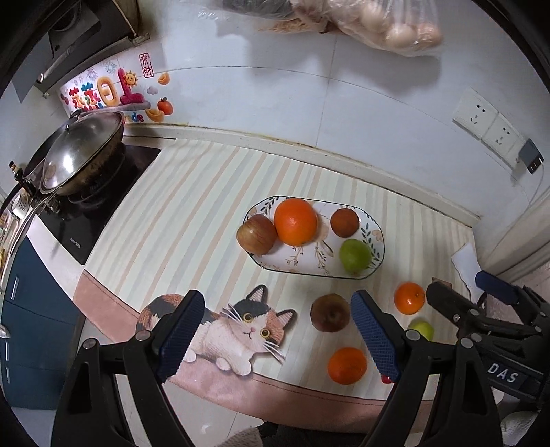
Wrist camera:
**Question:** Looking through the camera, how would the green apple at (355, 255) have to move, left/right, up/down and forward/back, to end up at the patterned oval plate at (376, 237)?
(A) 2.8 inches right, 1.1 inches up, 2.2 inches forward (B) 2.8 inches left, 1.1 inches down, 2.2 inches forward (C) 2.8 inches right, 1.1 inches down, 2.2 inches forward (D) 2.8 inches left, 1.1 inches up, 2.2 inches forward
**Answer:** (A) 2.8 inches right, 1.1 inches up, 2.2 inches forward

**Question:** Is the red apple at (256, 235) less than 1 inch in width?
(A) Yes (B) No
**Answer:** (B) No

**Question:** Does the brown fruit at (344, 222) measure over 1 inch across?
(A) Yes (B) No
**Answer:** (A) Yes

